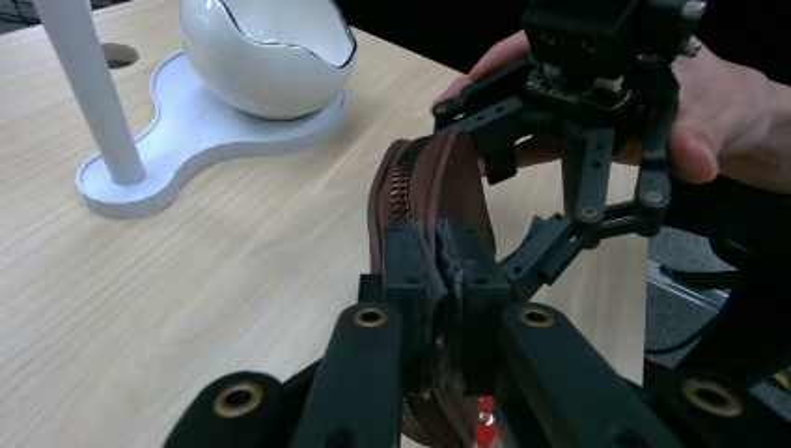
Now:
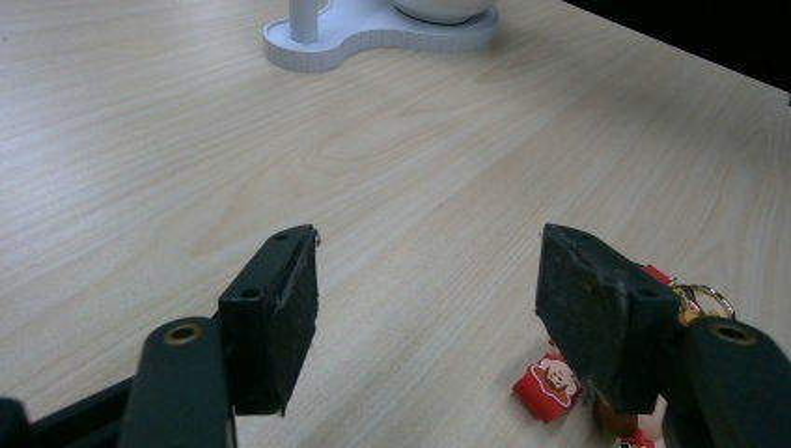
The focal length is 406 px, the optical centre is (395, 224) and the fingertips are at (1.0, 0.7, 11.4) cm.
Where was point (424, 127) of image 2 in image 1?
[274, 268]
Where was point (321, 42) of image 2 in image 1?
[150, 178]
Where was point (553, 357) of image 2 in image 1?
out of view
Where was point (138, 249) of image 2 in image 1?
out of view
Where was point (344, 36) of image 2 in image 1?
[176, 165]
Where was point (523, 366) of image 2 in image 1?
out of view
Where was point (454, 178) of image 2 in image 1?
[307, 331]
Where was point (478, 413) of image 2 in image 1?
out of view
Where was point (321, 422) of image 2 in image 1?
out of view
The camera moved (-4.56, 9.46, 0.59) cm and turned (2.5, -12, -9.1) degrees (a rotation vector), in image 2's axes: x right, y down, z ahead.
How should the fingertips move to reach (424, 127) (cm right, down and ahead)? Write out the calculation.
In image 1: (274, 268)
Lens distortion: small
With the camera's turn undone = (274, 268) rotated by (-2.5, 12, 9.1) degrees = (355, 271)
Disparity in y = 271 - 127 = 144 px
Pixels from centre = 271 - 224 = 47 px
Depth = (focal length · move down - pixels from centre · move ahead) / disparity = (406 · 9.46 - 47 · 0.59) / 144 = (3840.76 - 27.73) / 144 = 3813.03 / 144 = 26.5 cm
Right of the camera = (x - centre x) · depth / focal length = (424 - 395) · 26.5 / 406 = 1.9 cm
Down from the camera = (y - centre y) · depth / focal length = (127 - 224) · 26.5 / 406 = -6.3 cm
Offset = (right, down, depth) - fingertips = (1.9, -6.3, 26.5) - (1.0, 0.7, 11.4) = (0.9, -7.0, 15.1) cm
Is that point where the fingertips would close? no
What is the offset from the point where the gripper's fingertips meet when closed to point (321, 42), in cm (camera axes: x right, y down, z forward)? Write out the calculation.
In image 1: (150, 178)
Lens distortion: small
With the camera's turn undone = (150, 178) rotated by (-2.5, 12, 9.1) degrees = (263, 171)
Disparity in y = 171 - 42 = 129 px
Pixels from centre = 171 - 224 = -53 px
Depth = (focal length · move down - pixels from centre · move ahead) / disparity = (406 · 9.46 - (-53) · 0.59) / 129 = (3840.76 - (-31.27)) / 129 = 3872.03 / 129 = 30.0 cm
Right of the camera = (x - centre x) · depth / focal length = (321 - 395) · 30.0 / 406 = -5.5 cm
Down from the camera = (y - centre y) · depth / focal length = (42 - 224) · 30.0 / 406 = -13.4 cm
Offset = (right, down, depth) - fingertips = (-5.5, -13.4, 30.0) - (1.0, 0.7, 11.4) = (-6.5, -14.1, 18.6) cm
Is that point where the fingertips would close? no
